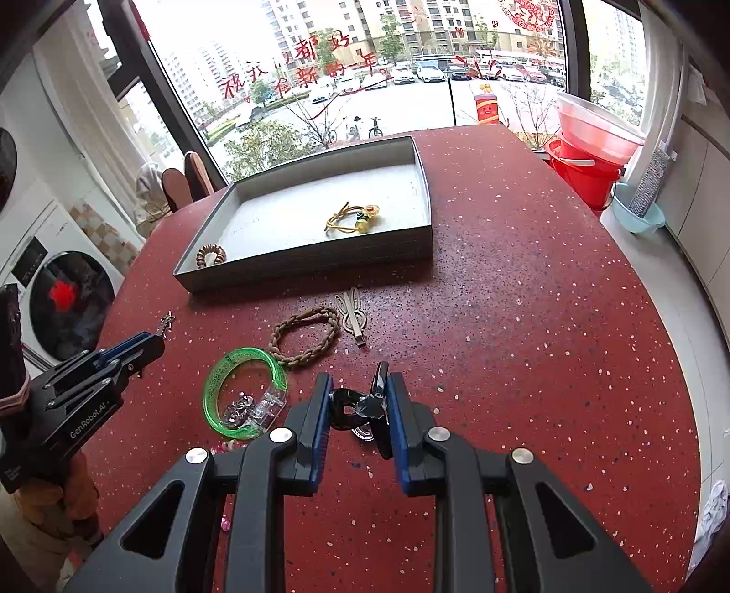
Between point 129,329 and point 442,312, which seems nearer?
point 442,312

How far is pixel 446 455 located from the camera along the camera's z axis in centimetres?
6.7

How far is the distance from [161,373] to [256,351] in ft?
0.469

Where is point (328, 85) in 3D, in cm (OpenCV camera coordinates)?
(-11.3, -88.6, 83.1)

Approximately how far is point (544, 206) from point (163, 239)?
639 millimetres

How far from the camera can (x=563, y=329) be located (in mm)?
167

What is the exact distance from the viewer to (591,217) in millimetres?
217

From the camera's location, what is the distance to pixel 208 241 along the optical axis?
343 mm

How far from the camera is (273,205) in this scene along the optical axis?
1.200ft

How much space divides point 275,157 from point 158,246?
89.8 centimetres

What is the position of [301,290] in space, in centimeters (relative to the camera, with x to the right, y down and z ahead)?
(-5.2, -1.9, 25.6)

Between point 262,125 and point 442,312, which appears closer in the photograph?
point 442,312

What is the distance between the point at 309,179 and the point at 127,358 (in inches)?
13.35

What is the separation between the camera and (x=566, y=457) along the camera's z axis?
120 millimetres

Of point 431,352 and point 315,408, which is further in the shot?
point 431,352

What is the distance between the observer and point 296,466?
0.068 meters

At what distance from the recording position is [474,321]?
19.3 centimetres

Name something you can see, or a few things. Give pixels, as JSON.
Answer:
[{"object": "washing machine", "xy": [59, 302]}]
